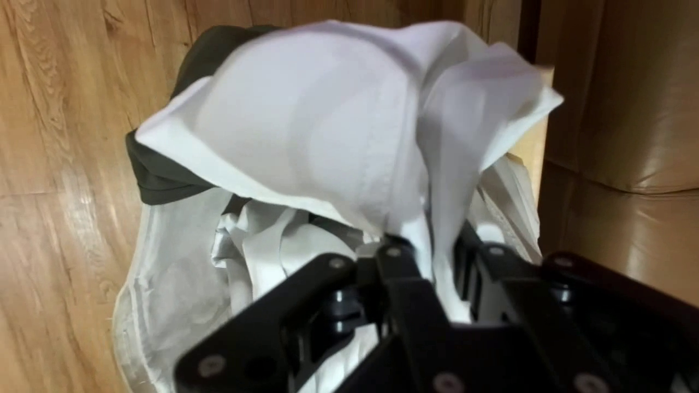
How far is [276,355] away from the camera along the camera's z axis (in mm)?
86

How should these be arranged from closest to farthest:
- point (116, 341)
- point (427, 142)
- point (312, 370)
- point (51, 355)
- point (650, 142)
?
point (312, 370) < point (427, 142) < point (116, 341) < point (650, 142) < point (51, 355)

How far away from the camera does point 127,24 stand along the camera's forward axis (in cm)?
87.5

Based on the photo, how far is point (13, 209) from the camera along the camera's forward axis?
974 mm

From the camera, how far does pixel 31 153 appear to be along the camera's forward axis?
3.082 ft

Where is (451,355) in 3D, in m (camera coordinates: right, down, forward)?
(0.019, 0.030, 0.076)

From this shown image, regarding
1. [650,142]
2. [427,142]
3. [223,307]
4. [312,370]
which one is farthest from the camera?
[650,142]

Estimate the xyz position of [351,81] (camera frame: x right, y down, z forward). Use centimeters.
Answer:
(0.0, -4.1, 14.1)

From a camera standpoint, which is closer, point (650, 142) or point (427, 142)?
point (427, 142)

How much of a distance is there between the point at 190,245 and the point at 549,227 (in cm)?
80.2

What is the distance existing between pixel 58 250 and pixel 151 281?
2.953 feet

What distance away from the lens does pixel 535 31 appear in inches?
36.27

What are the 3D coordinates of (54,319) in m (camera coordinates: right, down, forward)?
(-0.794, 0.324, 1.074)

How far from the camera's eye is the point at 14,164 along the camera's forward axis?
942 millimetres

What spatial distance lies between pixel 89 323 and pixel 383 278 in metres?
1.261

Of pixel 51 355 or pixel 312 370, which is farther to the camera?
pixel 51 355

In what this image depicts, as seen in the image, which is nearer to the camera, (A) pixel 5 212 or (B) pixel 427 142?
(B) pixel 427 142

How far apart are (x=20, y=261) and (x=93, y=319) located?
0.752 ft

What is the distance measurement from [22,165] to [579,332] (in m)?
1.197

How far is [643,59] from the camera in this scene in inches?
24.84

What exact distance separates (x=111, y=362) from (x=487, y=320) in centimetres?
132.5

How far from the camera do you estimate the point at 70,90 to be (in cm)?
90.5

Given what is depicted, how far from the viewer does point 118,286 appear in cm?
106.8
